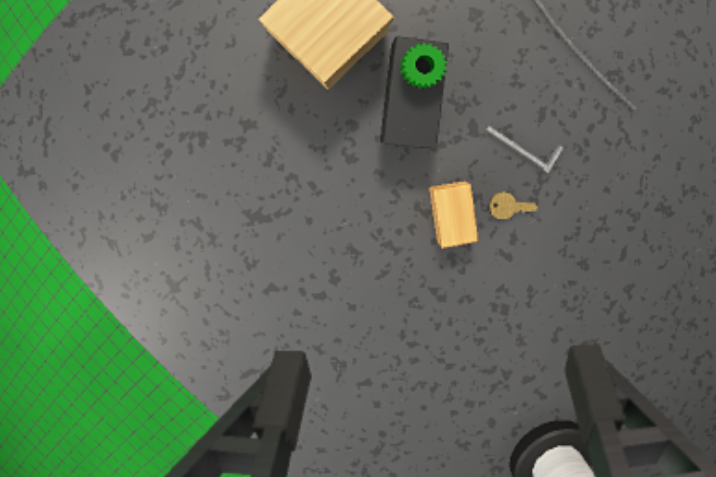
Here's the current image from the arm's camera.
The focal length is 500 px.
Are my fingertips within 46 centimetres of the gear seen at (429, 58)? Answer: yes
Is the key seen at (509, 205) right of the gripper or left of it? Answer: right
If the gripper moves 17 centimetres in the direction it points, is it still short of the box seen at (410, 101), or not? Answer: yes
Where does the box seen at (410, 101) sit, left or right, with respect to the gripper? Answer: left
Would a 40 centimetres advance of the TCP along its approach vector fall short of the cube seen at (327, 21)? Answer: no
